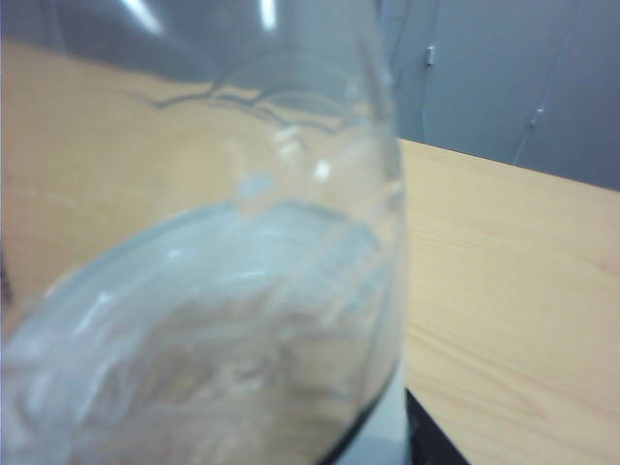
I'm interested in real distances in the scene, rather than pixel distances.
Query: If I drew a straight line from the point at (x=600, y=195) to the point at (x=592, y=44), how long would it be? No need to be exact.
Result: 1.17 m
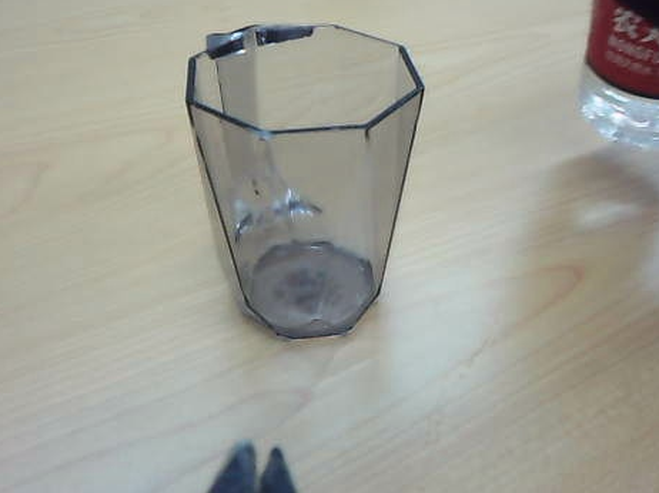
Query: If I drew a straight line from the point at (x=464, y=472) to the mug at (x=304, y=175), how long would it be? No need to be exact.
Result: 0.11 m
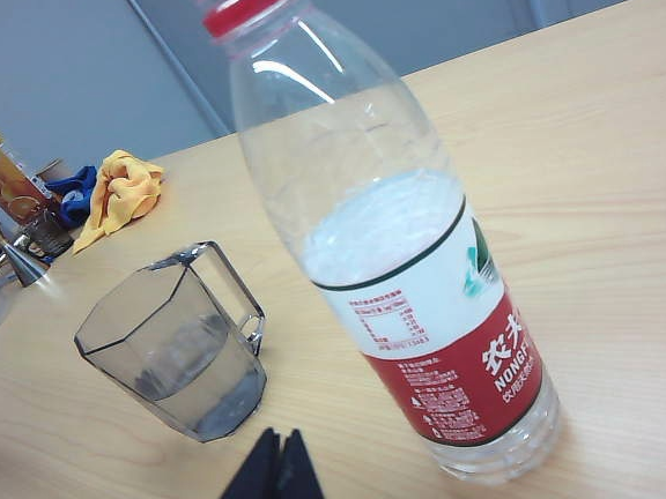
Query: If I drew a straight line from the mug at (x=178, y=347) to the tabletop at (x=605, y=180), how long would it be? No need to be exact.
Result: 0.29 m
